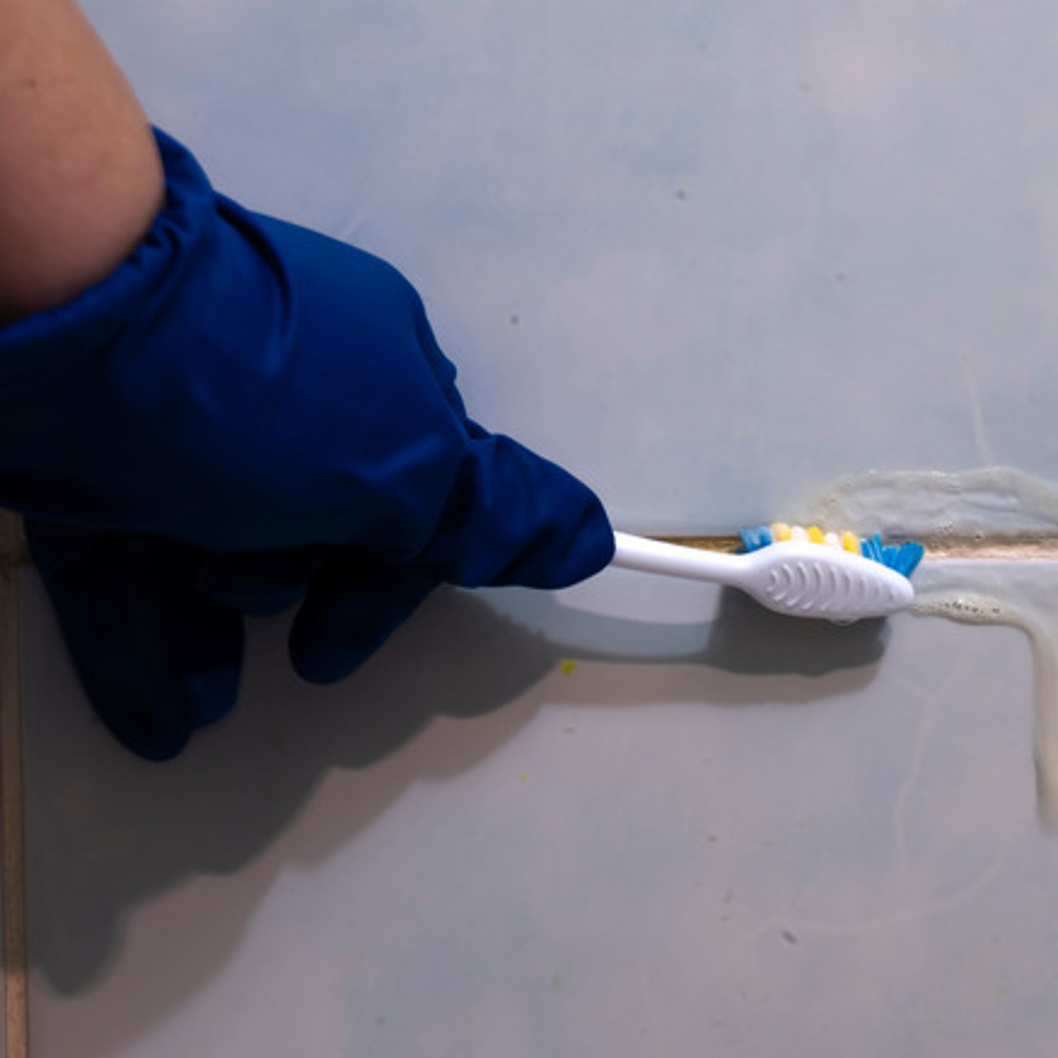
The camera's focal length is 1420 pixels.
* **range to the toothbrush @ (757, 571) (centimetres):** 26.5
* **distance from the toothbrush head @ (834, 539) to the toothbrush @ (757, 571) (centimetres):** 1.7
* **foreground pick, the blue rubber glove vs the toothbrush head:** blue rubber glove
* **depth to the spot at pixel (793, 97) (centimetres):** 27.3
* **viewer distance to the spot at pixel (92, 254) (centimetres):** 20.0
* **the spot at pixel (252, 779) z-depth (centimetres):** 27.9
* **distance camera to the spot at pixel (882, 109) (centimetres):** 27.3
